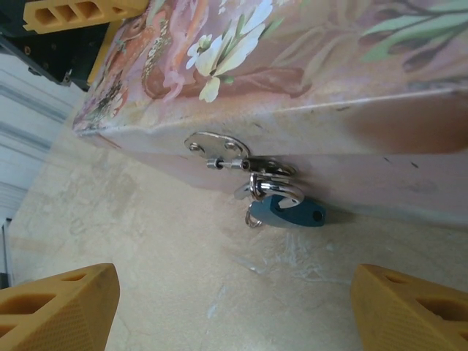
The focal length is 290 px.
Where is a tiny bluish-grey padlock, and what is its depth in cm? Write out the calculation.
Position in the image: (308, 213)
Edge pixels: (250, 209), (325, 215)
Size in the image = √((325 − 250)² + (215 − 209)²) = 75 px
Physical size ≈ 3.2 cm
Distance = focal length × physical size / size in the image = 290 × 3.2 / 75 = 12.4 cm
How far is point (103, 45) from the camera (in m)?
0.204
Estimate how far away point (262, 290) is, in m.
0.138
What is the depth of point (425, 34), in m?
0.041
